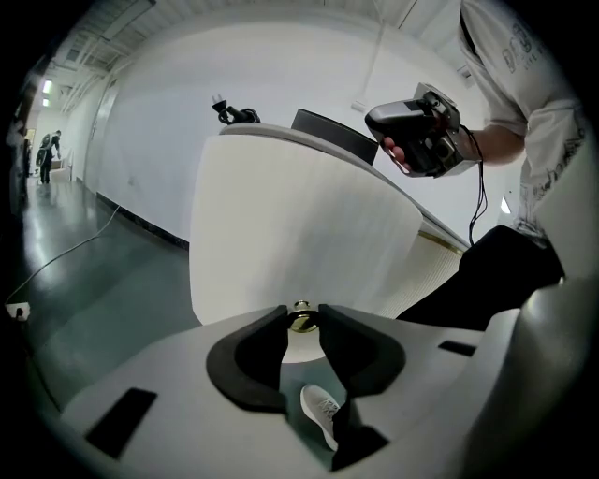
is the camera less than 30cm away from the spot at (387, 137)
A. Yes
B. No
A.
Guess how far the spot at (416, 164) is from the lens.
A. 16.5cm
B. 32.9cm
A.
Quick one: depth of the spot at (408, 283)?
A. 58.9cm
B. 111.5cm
A.
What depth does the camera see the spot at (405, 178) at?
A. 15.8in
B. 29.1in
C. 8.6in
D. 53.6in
B.
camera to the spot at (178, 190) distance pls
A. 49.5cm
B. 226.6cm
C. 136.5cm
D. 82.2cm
D.
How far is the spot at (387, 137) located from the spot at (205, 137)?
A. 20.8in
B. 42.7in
B.
